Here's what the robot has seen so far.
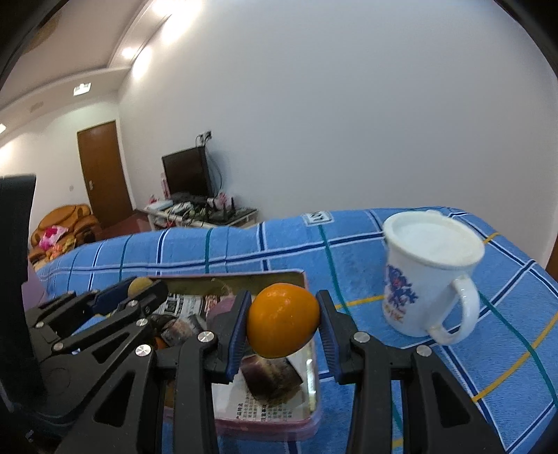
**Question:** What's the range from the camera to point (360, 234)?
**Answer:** 26.5cm.

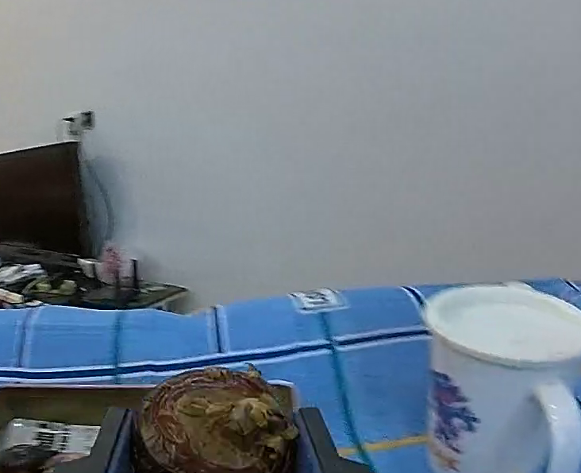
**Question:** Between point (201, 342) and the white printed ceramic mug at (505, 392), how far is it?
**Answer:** 21.1cm.

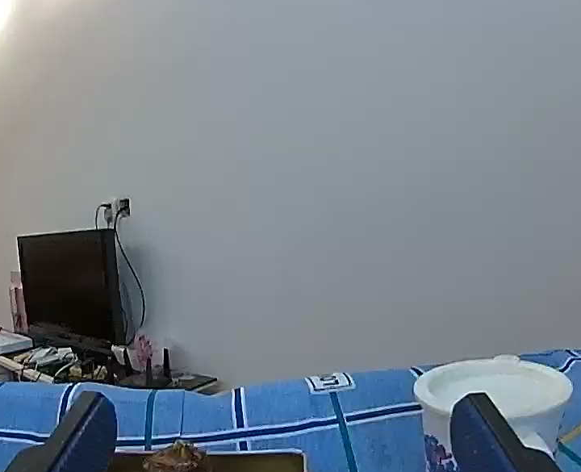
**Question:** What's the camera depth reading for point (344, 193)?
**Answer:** 136.7cm.

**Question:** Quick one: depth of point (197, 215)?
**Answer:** 168.3cm.

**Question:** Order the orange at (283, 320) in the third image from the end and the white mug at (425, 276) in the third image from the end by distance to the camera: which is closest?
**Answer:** The orange.

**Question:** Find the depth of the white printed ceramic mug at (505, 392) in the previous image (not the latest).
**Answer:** 20.8cm.

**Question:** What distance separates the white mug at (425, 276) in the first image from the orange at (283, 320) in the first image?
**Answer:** 11.3cm.

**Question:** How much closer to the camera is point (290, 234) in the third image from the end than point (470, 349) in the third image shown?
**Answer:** 90.7cm.

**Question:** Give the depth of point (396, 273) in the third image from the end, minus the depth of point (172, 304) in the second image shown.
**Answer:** -145.0cm.

